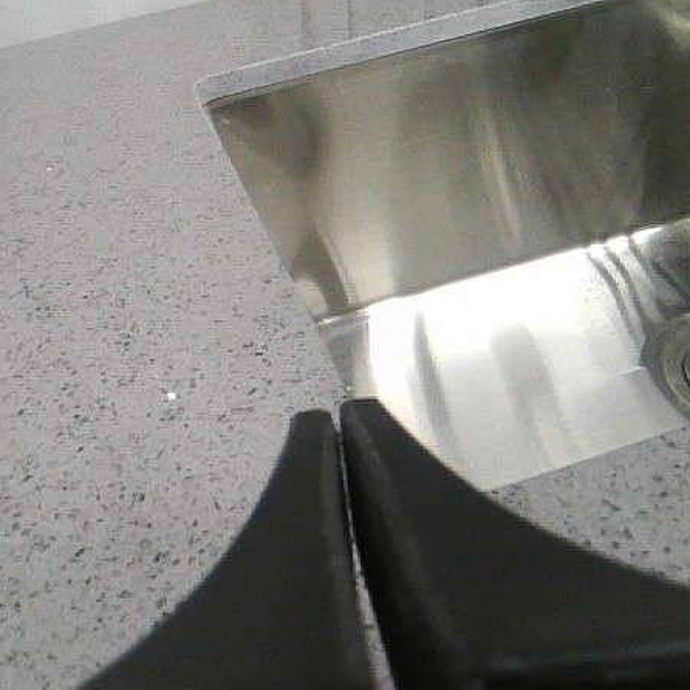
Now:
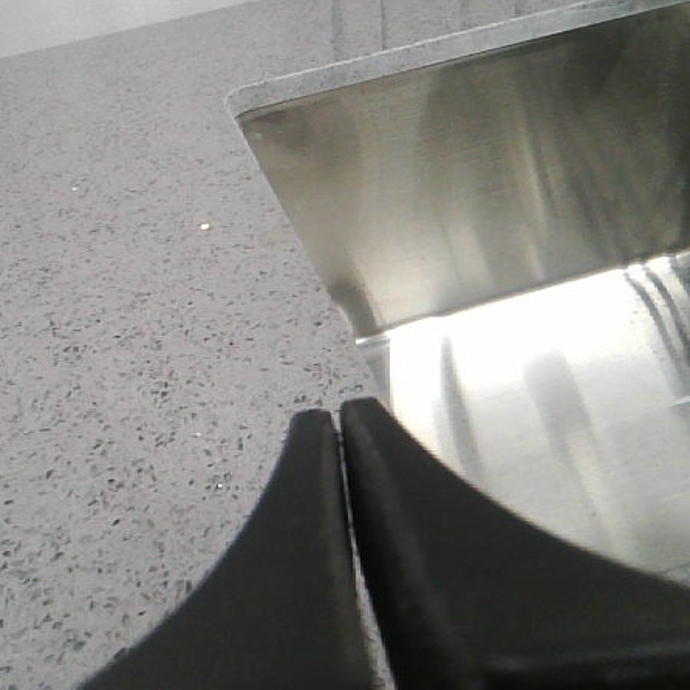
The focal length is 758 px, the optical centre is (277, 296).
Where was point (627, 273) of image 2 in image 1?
[588, 252]
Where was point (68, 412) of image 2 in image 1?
[39, 360]
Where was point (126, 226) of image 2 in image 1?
[96, 201]
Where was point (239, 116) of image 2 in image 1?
[206, 104]
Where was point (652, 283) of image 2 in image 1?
[611, 261]
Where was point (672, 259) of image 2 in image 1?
[630, 238]
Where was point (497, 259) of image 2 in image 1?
[462, 241]
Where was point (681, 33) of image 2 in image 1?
[630, 22]
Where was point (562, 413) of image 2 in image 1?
[520, 384]
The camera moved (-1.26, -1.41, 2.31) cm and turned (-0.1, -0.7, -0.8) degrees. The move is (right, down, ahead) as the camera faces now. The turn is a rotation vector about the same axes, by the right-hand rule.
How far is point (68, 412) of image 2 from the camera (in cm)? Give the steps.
Match in image 1: (39, 360)
Lens distortion: small
Without the rotation = (39, 360) rotated by (0.1, 0.7, 0.8) degrees = (48, 355)
Shift in y = 355 - 412 = -57 px
Pixels from centre = 355 - 296 = 59 px
Depth = (focal length × move down - pixels from centre × move ahead) / shift = (758 × (-1.41) - 59 × 2.31) / (-57) = (-1068.78 - 136.29) / (-57) = -1205.07 / (-57) = 21.1 cm
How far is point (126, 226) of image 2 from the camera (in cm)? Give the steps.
Match in image 1: (96, 201)
Lens distortion: small
Without the rotation = (96, 201) rotated by (0.1, 0.7, 0.8) degrees = (107, 197)
Shift in y = 197 - 226 = -29 px
Pixels from centre = 197 - 296 = -99 px
Depth = (focal length × move down - pixels from centre × move ahead) / shift = (758 × (-1.41) - (-99) × 2.31) / (-29) = (-1068.78 - (-228.69)) / (-29) = -840.09 / (-29) = 29.0 cm
